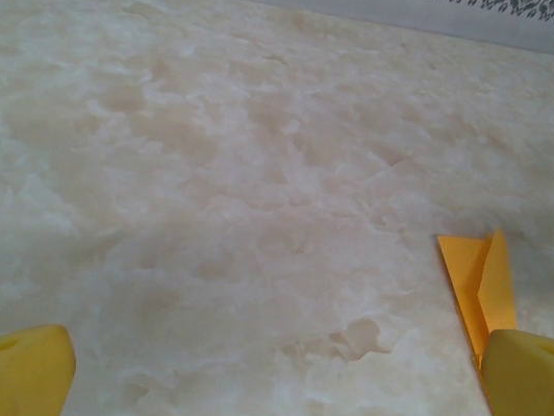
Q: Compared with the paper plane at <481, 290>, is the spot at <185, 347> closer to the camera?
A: yep
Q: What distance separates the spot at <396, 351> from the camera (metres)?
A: about 0.29 m
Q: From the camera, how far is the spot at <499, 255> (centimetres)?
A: about 36 cm
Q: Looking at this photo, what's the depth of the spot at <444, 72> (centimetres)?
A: about 54 cm
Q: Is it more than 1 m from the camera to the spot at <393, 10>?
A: nope
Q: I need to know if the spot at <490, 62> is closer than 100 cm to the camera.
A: yep
